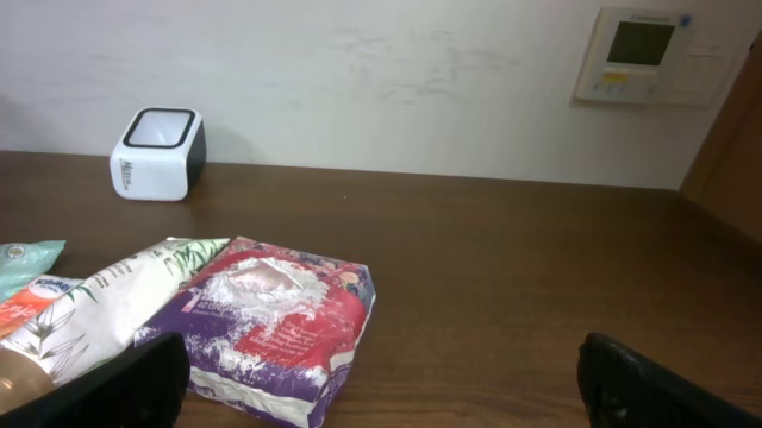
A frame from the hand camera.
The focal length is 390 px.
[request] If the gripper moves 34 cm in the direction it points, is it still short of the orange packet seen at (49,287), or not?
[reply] No.
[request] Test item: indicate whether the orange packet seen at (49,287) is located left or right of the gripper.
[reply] left
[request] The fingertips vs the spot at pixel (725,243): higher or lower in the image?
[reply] Lower.
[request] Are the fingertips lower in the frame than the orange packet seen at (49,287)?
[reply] Yes.
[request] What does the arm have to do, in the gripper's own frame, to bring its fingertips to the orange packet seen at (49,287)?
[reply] Left: 26.6 cm, down: 11.2 cm, forward: 18.2 cm.
